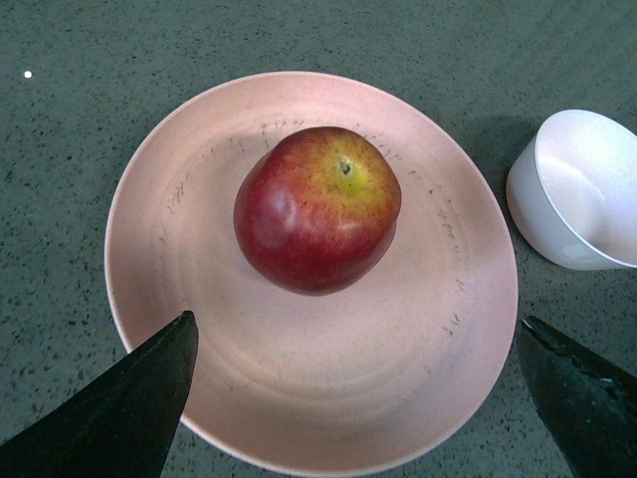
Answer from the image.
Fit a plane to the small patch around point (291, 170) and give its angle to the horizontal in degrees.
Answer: 15
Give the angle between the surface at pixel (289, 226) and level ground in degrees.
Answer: 42
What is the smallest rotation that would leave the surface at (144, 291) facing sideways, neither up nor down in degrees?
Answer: 48
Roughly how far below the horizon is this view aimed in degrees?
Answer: 61
